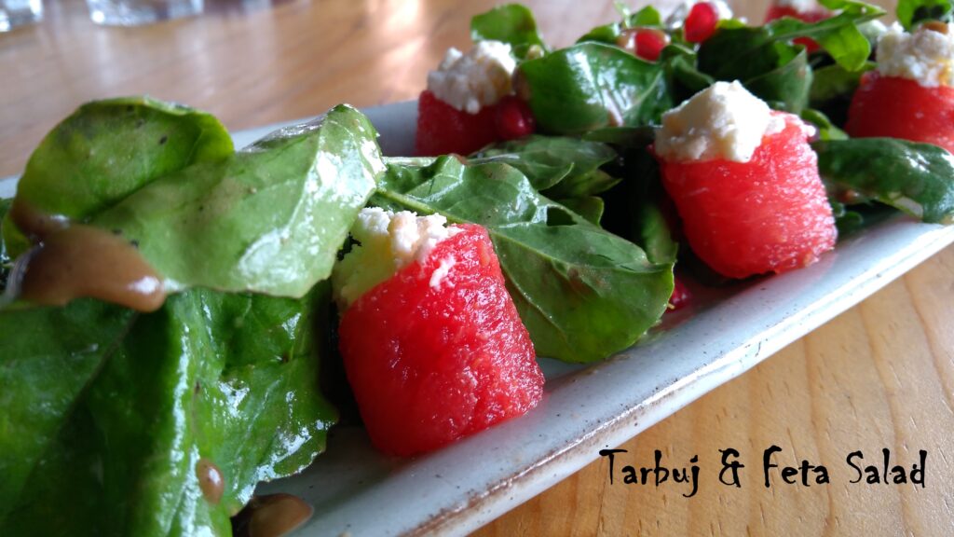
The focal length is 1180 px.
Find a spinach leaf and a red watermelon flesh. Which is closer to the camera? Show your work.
Spinach leaf: pixel (543, 257), depth ~ 23.2 cm
Red watermelon flesh: pixel (440, 349), depth ~ 20.8 cm
Compare the depths: 20.8 < 23.2
Closer: red watermelon flesh
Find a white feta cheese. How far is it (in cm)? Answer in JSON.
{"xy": [388, 251], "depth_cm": 20.9}
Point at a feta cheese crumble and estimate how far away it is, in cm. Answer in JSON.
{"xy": [716, 125], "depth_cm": 24.7}
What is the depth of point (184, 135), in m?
0.194
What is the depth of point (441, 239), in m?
0.210
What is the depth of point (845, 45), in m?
0.307
